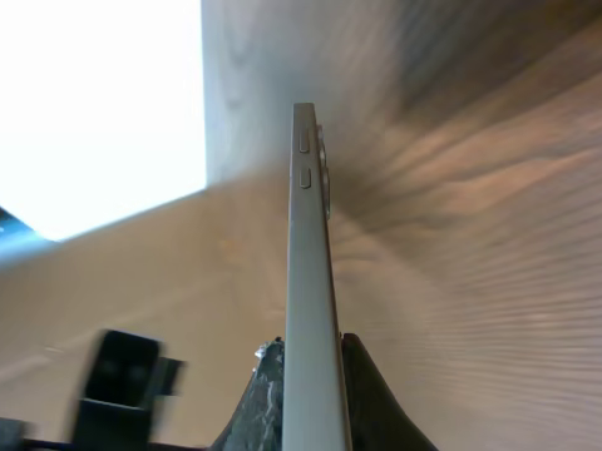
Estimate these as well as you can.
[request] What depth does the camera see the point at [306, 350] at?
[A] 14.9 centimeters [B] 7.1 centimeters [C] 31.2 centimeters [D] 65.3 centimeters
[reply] B
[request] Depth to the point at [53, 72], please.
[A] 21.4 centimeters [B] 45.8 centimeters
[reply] B
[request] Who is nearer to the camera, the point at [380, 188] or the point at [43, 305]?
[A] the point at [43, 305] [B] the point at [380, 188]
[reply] B
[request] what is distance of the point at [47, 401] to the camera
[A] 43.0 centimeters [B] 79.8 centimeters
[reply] B
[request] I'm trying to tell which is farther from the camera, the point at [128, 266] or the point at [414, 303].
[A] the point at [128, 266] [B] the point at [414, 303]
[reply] A
